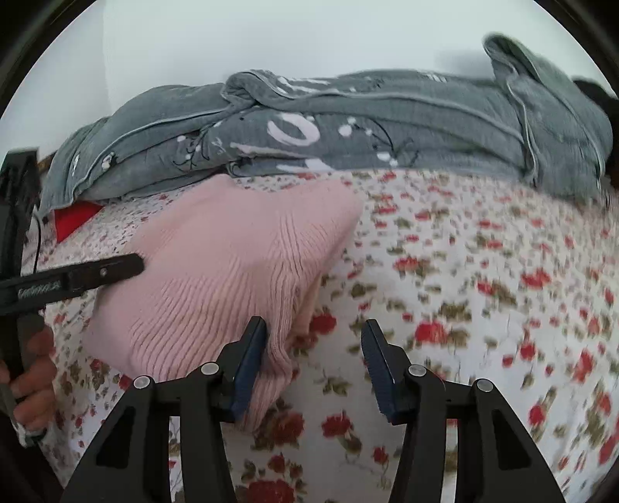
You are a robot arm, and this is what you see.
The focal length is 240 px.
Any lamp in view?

no

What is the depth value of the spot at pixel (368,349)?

about 0.10 m

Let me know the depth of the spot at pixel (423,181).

about 0.33 m

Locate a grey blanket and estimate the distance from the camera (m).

(348,136), 0.36 m

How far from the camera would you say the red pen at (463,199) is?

There isn't a red pen in this view.

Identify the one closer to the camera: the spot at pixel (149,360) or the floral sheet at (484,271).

the spot at pixel (149,360)

